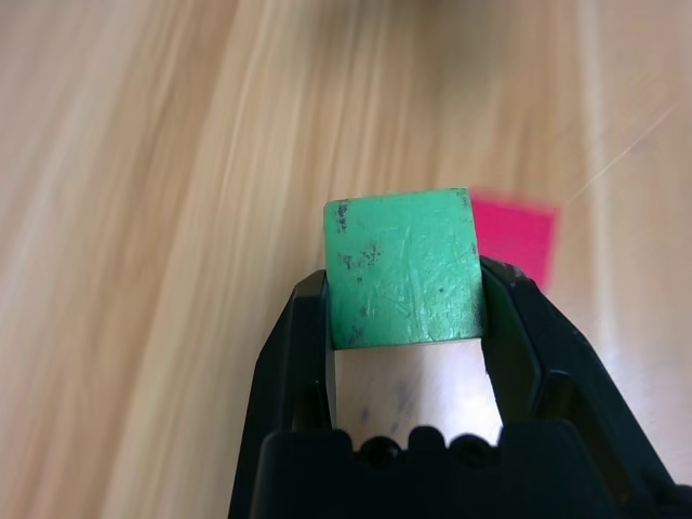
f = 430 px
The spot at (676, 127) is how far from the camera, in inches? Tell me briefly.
Somewhere near 9 in.
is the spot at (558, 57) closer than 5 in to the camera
Nope
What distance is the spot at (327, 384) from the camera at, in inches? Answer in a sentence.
The camera is 3 in from the spot at (327, 384).
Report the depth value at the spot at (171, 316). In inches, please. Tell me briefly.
Approximately 9 in.
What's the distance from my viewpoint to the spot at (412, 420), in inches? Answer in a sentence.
Its depth is about 8 in.
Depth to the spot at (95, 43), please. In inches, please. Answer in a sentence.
It's about 11 in away.
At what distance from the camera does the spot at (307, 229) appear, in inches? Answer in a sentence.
Its depth is about 9 in.
